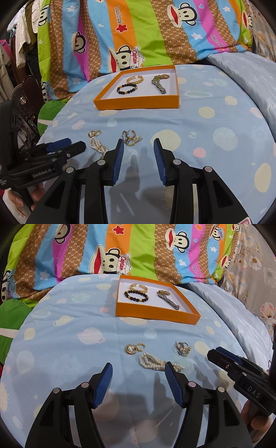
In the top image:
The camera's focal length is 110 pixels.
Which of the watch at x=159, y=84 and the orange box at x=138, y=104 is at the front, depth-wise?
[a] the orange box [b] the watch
a
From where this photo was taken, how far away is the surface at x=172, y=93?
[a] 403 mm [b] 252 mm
b
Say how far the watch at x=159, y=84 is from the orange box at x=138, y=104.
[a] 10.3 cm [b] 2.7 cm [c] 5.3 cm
a
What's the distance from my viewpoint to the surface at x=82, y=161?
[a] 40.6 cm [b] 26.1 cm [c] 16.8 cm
c
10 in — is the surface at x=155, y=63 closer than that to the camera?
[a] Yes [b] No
b
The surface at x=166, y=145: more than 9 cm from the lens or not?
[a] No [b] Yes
b
